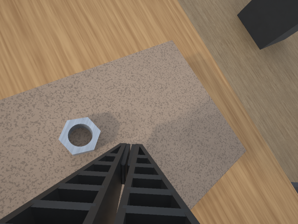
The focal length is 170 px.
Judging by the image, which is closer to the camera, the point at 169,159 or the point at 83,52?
the point at 169,159

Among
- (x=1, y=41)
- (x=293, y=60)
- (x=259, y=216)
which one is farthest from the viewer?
(x=293, y=60)

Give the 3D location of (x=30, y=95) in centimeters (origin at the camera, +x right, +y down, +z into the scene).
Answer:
(-7.1, -1.0, 10.1)

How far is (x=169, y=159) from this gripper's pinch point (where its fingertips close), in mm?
39

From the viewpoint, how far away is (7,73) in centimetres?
15.7

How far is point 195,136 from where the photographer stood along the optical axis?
0.434 ft

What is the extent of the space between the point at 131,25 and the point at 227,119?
0.184m

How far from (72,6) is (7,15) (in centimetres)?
6.8

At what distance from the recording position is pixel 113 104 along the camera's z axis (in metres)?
0.117

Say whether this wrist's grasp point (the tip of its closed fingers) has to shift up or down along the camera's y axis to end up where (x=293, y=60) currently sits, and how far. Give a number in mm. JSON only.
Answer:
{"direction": "up", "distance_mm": 536}

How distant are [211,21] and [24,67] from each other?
1574 mm

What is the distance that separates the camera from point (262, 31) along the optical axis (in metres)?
1.453

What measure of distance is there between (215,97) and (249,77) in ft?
4.437

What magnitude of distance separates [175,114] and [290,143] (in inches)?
62.16

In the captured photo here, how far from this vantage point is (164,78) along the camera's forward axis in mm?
139

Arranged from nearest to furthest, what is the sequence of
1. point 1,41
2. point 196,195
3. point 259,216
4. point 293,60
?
point 196,195 → point 1,41 → point 259,216 → point 293,60

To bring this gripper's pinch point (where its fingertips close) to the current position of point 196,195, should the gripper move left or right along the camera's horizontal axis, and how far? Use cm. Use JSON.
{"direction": "right", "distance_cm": 4.3}

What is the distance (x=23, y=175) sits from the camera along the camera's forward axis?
0.088 m

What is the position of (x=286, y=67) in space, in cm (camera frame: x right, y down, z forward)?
(130.3, -41.7, 159.0)

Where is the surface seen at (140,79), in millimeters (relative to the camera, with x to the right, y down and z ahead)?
(-7, -25, 131)

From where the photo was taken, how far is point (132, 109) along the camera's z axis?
4.76 inches

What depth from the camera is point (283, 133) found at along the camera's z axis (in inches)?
50.51

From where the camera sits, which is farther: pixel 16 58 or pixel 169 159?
pixel 16 58

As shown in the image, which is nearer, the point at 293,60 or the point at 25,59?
the point at 25,59

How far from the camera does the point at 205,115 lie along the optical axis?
0.465 ft

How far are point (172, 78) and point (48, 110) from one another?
0.094 m

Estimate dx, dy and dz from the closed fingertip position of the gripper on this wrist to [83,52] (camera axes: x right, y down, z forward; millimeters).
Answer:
(-65, -89, 101)
